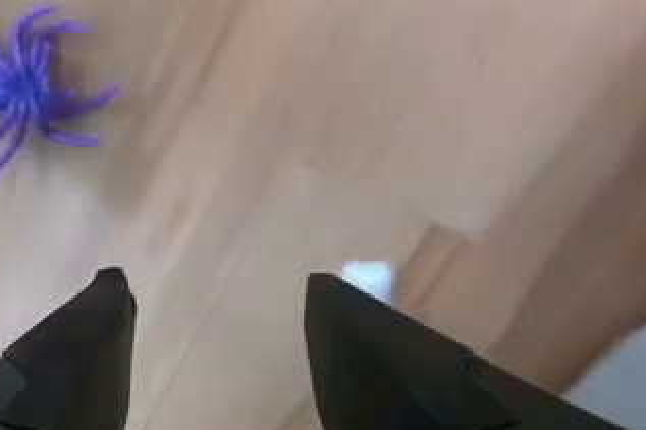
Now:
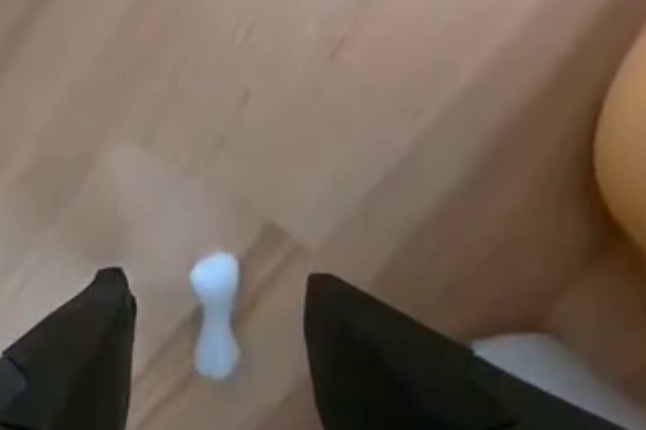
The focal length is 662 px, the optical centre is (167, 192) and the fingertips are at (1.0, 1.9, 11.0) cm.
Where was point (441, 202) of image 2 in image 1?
[605, 184]
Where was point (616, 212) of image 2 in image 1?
out of view
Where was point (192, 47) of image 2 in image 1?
[346, 75]
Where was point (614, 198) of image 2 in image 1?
out of view
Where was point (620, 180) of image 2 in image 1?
out of view
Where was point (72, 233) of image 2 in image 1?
[253, 248]
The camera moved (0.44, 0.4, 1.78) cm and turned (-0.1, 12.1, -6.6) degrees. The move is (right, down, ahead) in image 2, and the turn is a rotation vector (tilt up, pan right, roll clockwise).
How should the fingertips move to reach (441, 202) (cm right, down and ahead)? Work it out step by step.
Match in image 1: (605, 184)
Lens distortion: small, but the parallax is too slight for a reliable depth
Depth ≈ 11.8 cm
Right of the camera = (x - centre x) * depth / focal length = (441 - 167) * 11.8 / 662 = 4.9 cm
Down from the camera = (y - centre y) * depth / focal length = (202 - 192) * 11.8 / 662 = 0.2 cm
Offset = (right, down, depth) - fingertips = (4.9, 0.2, 11.8) - (1.0, 1.9, 11.0) = (3.9, -1.7, 0.8) cm
Between the fingers? maybe
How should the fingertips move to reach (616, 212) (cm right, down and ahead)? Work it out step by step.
Match in image 1: out of view, so can't triangulate
Depth ≈ 11.4 cm
Right of the camera = (x - centre x) * depth / focal length = (616 - 167) * 11.4 / 662 = 7.7 cm
Down from the camera = (y - centre y) * depth / focal length = (212 - 192) * 11.4 / 662 = 0.3 cm
Offset = (right, down, depth) - fingertips = (7.7, 0.3, 11.4) - (1.0, 1.9, 11.0) = (6.7, -1.6, 0.4) cm
Between the fingers? no
